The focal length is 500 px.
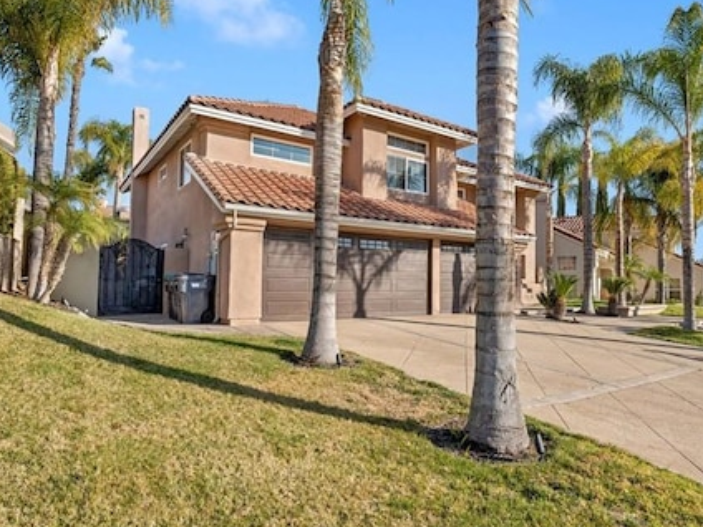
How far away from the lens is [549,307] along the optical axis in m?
17.8

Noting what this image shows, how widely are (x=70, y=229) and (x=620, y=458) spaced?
10952mm

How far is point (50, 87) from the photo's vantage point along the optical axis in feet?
37.2

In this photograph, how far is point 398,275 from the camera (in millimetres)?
16865

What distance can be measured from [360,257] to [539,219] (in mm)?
18842

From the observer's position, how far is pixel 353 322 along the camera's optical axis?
14617 millimetres

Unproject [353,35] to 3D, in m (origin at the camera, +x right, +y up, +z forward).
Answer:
(0.09, 4.48, 9.95)

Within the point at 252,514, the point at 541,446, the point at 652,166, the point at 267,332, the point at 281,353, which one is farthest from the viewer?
the point at 652,166

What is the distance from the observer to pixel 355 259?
16047 mm

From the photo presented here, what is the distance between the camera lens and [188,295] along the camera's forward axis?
46.0ft

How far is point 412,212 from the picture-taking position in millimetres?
17239

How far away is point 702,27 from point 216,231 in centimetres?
1536

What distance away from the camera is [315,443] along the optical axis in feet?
15.2

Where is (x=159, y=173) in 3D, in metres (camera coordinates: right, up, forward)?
(-7.81, 3.76, 22.05)

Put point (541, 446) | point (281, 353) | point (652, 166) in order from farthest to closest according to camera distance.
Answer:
point (652, 166), point (281, 353), point (541, 446)

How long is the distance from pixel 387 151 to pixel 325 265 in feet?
37.4

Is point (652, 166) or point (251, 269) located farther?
point (652, 166)

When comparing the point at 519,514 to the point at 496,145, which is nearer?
the point at 519,514

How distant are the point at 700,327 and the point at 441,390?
47.2 ft

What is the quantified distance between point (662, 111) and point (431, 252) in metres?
8.89

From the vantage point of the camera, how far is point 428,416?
567 centimetres

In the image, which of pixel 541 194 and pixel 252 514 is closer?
pixel 252 514

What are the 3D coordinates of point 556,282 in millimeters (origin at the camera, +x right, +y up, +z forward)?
(7598, -705, 17816)
